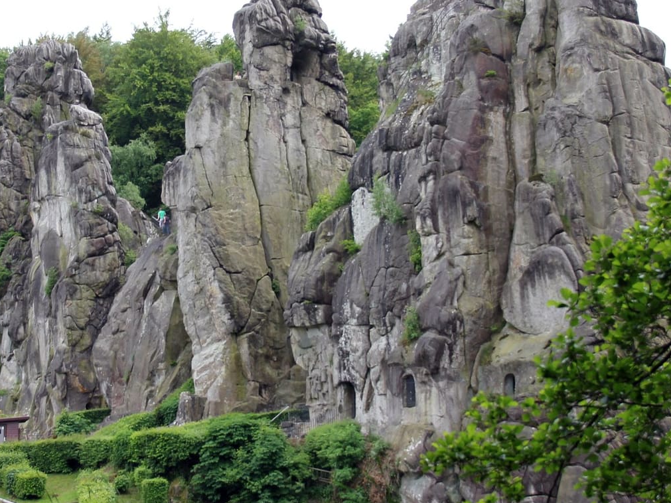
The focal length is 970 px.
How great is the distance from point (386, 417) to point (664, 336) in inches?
802

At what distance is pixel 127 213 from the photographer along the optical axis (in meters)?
52.0

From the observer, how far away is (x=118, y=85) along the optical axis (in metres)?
66.6

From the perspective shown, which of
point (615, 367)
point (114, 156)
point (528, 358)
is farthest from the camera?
point (114, 156)

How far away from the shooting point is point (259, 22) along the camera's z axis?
4312 centimetres

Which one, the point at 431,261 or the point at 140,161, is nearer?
the point at 431,261

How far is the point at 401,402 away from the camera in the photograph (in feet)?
101

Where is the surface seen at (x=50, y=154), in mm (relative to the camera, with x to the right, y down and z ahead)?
(-15365, -5233, 50915)

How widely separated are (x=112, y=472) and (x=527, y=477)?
604 inches

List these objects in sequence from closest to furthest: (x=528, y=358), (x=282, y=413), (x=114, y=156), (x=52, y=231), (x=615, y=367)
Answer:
(x=615, y=367)
(x=528, y=358)
(x=282, y=413)
(x=52, y=231)
(x=114, y=156)

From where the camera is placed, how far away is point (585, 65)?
31139 mm

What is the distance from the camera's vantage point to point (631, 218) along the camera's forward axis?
2953cm

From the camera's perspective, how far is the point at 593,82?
102 ft

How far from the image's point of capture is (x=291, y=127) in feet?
146

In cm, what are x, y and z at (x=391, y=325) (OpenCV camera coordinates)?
(180, 239, 3160)

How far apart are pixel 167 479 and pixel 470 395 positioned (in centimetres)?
1045

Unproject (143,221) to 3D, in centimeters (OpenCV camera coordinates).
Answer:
(-1089, -167, 5419)

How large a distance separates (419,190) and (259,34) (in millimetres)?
14718

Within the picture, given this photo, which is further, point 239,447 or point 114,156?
point 114,156

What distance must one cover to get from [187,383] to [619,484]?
32473 mm

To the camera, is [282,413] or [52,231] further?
[52,231]

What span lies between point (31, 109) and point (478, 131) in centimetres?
3370

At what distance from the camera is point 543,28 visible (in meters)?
32.7
